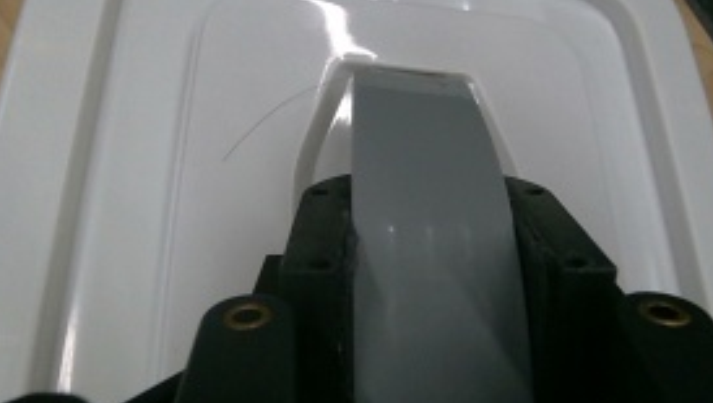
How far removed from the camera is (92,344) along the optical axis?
0.19 m

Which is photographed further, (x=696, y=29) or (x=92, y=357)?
(x=696, y=29)

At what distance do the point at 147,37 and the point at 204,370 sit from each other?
0.20 m

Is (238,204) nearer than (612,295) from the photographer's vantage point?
No

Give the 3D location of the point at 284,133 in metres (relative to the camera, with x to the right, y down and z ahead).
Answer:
(-0.029, -0.028, 0.234)

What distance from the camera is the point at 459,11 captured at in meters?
0.27

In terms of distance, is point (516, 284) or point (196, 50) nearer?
point (516, 284)

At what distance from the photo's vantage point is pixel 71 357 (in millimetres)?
188

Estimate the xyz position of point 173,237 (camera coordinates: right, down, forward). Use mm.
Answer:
(-67, 13, 211)

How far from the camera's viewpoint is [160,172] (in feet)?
0.71

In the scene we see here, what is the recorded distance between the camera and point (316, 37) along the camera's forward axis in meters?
0.25

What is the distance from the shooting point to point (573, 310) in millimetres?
76

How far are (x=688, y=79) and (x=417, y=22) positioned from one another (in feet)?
0.45

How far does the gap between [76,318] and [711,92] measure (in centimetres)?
34.0

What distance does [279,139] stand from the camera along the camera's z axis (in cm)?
23.3

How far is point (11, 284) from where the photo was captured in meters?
0.18

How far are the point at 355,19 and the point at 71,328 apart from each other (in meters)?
0.17
